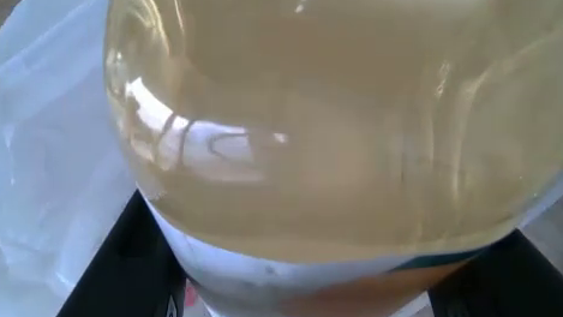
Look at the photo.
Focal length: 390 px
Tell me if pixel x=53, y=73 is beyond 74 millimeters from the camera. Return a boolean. True
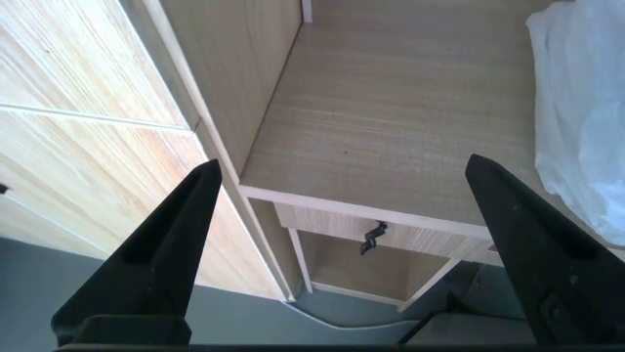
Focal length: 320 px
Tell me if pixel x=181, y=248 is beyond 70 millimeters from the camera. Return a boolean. True
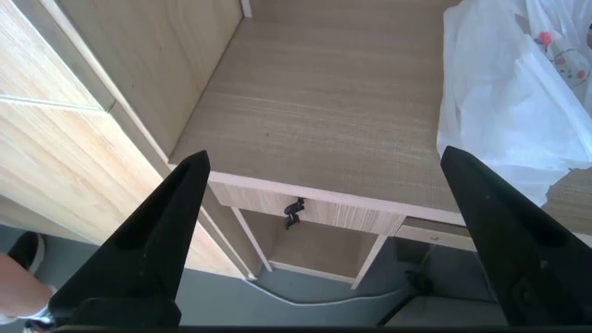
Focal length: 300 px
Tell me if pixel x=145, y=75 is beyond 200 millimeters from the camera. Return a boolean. True
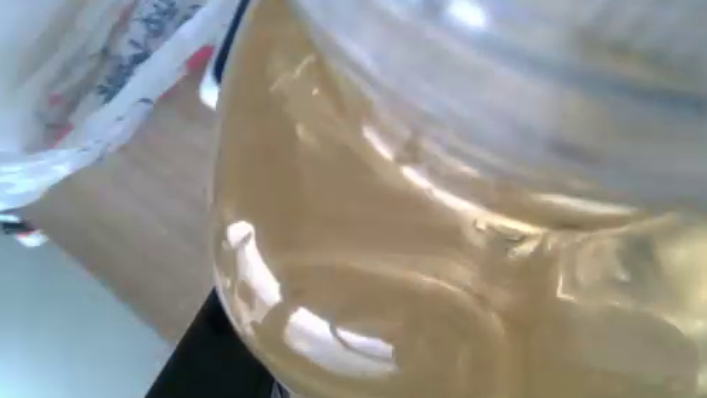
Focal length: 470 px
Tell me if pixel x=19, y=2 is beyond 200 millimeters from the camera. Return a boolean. True
